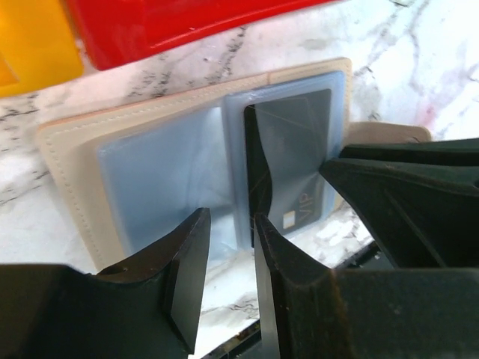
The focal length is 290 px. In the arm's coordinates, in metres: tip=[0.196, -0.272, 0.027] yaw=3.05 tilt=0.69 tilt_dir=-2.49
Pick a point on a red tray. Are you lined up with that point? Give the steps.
Red tray: pixel (122, 31)
Where the gripper would land if lowered straight down: (220, 212)
Offset right in the picture ≈ -0.044 m
Offset up in the picture ≈ 0.083 m
Picture right, in the arm's axes = (cos(yaw), sin(yaw)) = (cos(3.05), sin(3.05)) = (-0.996, 0.091)
Picture up, in the arm's axes = (-sin(yaw), cos(yaw)) = (-0.091, -0.996)
Move = offset right × picture right + offset up × picture up = -0.044 × (-0.996, 0.091) + 0.083 × (-0.091, -0.996) = (0.036, -0.087) m
New position = tip + move = (0.196, -0.272) + (0.036, -0.087) = (0.232, -0.359) m
Distance to move = √(0.036² + (-0.087)²) = 0.094 m
Lined up (within 0.02 m)? 0.094 ≥ 0.02, so no
